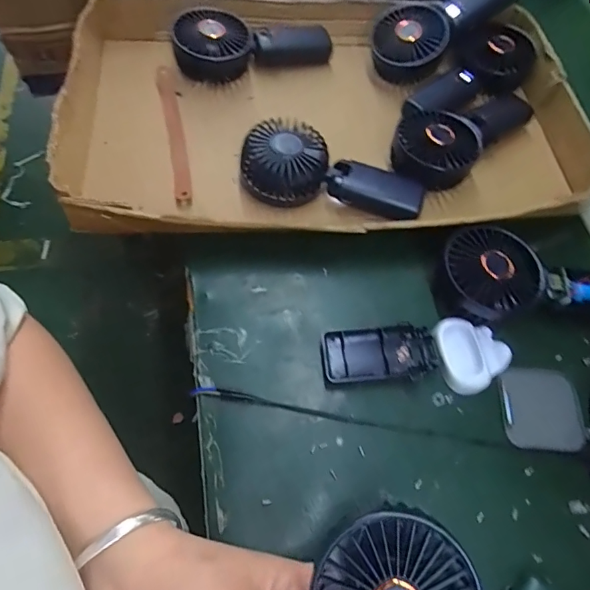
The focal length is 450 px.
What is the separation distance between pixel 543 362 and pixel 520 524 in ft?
0.441

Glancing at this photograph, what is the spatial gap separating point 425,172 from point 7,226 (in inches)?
47.75

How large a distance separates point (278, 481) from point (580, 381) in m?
0.269

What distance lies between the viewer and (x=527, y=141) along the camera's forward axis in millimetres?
506

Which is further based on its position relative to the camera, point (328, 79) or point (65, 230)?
point (65, 230)

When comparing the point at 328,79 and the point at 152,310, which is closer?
the point at 328,79

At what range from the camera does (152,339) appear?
1.177 m

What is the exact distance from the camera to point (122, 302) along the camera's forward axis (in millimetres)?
1152

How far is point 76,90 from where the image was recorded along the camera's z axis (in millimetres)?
443

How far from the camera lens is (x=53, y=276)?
1203 millimetres

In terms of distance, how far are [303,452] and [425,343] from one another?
137 millimetres

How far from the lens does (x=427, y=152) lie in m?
0.441

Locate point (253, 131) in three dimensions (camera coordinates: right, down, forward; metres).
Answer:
(-0.040, -0.158, 0.435)

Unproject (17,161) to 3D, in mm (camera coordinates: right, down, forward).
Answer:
(-806, -389, 1330)

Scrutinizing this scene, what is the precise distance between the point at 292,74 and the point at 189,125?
0.465 ft

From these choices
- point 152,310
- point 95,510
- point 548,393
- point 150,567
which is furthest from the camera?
point 152,310

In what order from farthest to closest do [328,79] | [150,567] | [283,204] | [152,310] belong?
[152,310]
[328,79]
[283,204]
[150,567]

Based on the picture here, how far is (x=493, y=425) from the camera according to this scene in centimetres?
36.5

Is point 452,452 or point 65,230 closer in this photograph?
point 452,452

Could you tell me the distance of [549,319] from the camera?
0.403m

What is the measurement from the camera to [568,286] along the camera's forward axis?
1.306 feet

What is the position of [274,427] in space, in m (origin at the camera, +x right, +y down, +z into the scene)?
(-0.016, 0.104, 0.357)

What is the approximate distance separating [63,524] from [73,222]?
0.242 m
